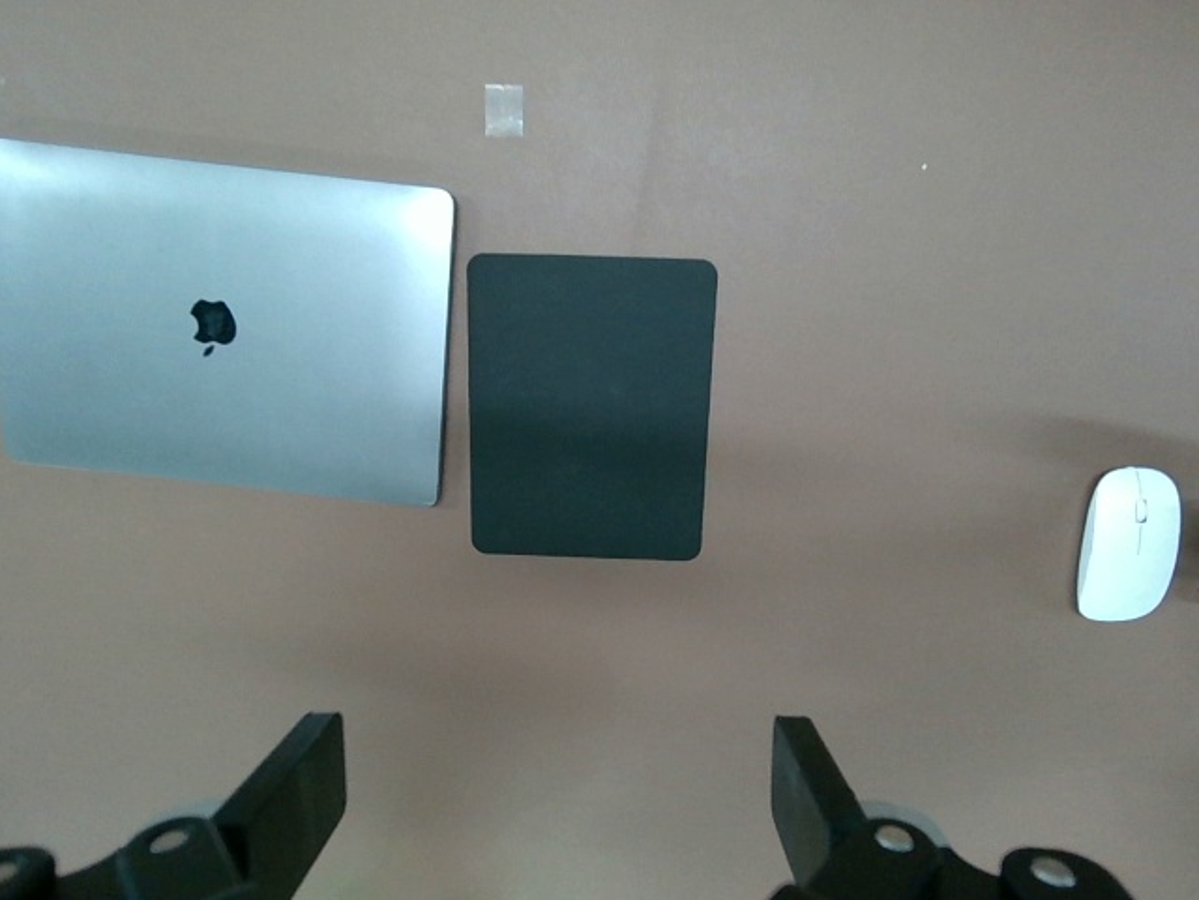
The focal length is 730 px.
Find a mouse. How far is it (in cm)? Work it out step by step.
Location: (1134, 516)
Opposite edges: (1117, 622), (1143, 468)
Apparent span = sqrt((1143 - 1117)^2 + (622 - 468)^2) = 156 px
True span: about 11.1 cm
Distance from the camera = focal length * true span / apparent span = 730 * 11.1 / 156 = 51.9 cm
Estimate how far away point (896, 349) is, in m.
0.479
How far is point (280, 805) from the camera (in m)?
0.122
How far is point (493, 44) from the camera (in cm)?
44.1
